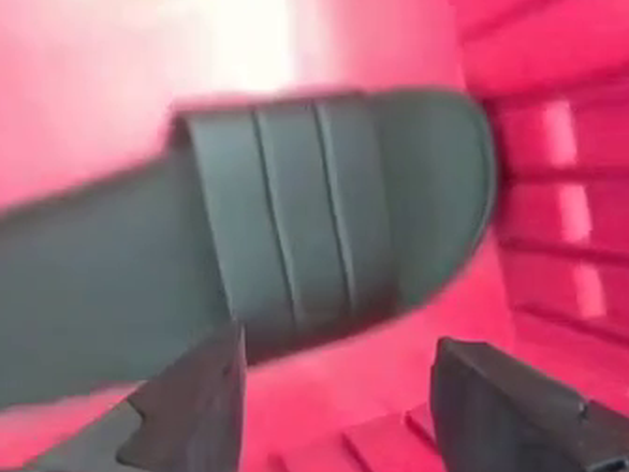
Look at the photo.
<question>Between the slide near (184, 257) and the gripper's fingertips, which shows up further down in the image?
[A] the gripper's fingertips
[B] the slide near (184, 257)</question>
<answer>A</answer>
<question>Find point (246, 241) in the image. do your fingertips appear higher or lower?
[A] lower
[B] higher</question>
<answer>A</answer>
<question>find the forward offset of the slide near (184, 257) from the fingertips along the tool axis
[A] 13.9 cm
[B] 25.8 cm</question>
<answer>A</answer>
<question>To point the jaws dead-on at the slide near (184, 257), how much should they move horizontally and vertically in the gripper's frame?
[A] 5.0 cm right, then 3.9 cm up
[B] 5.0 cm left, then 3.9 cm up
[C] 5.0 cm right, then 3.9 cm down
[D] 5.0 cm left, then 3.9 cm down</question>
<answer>D</answer>
